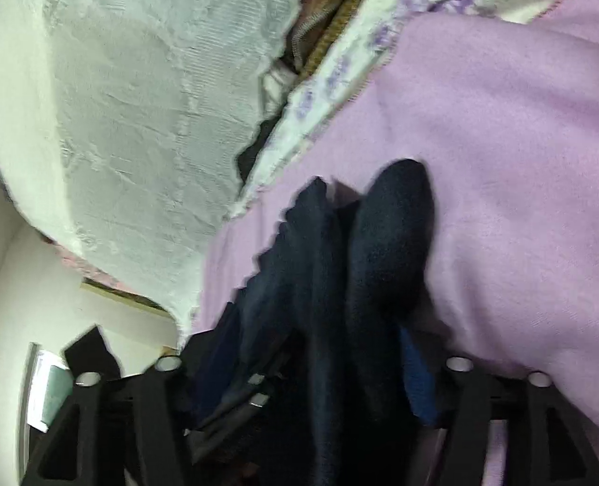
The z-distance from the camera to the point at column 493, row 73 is 3 inches.
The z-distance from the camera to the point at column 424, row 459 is 3 inches.
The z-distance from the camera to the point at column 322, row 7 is 13 inches.
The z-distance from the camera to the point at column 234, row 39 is 14 inches.
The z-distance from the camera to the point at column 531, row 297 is 2 inches.
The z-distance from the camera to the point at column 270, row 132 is 22 inches.
